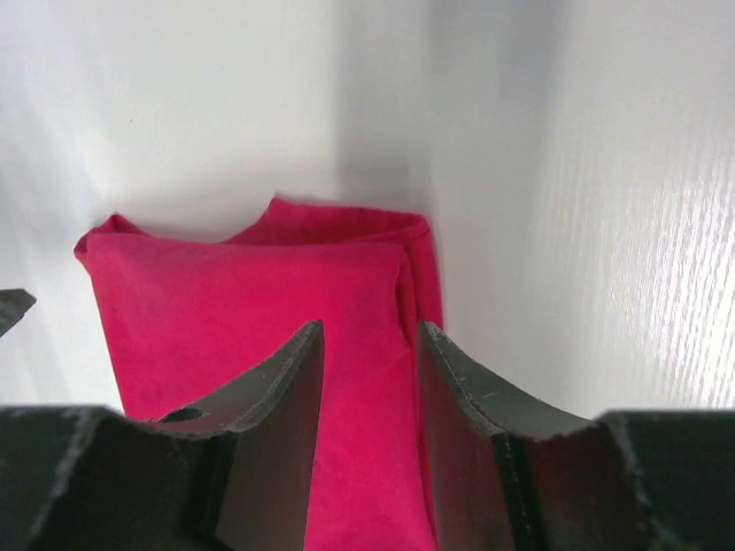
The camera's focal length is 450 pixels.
[request] Depth of the spot at (632, 287) from the viewer, in inches?
[reply] 7.2 inches
[request] Am I right that the spot at (296, 511) is closer to the camera than the spot at (351, 75), or not? Answer yes or no.
[reply] Yes
[request] Are the camera and the spot at (526, 35) separated by more than 10 inches? Answer yes or no.
[reply] No
